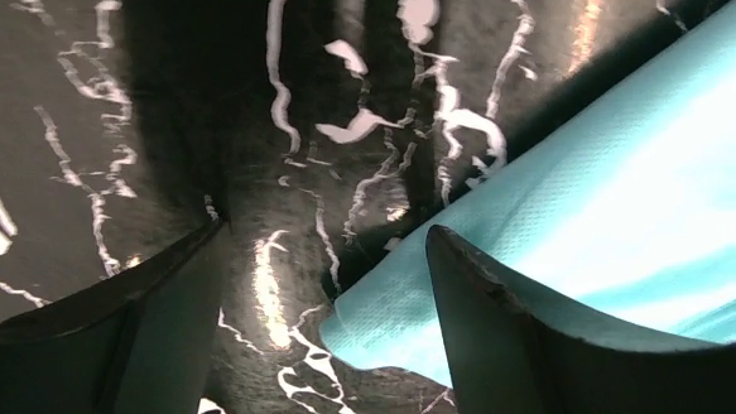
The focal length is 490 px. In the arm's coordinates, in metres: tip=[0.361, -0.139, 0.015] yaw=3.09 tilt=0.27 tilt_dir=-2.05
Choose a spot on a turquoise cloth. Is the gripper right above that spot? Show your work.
Turquoise cloth: pixel (614, 213)
Spot straight below the gripper: (326, 222)
Offset right in the image ≈ 0.085 m
Offset up in the image ≈ 0.007 m
Image right, in the arm's axes = (cos(yaw), sin(yaw)) = (cos(3.09), sin(3.09)) = (-0.999, 0.052)
Image up, in the arm's axes = (-sin(yaw), cos(yaw)) = (-0.052, -0.999)
Move = offset right × image right + offset up × image up = 0.085 × (-0.999, 0.052) + 0.007 × (-0.052, -0.999) = (-0.085, -0.003) m
Target = tip + move = (0.361, -0.139) + (-0.085, -0.003) = (0.276, -0.142) m
Distance to move = √((-0.085)² + (-0.003)²) = 0.085 m
Lined up (within 0.02 m)? 0.085 ≥ 0.02, so no
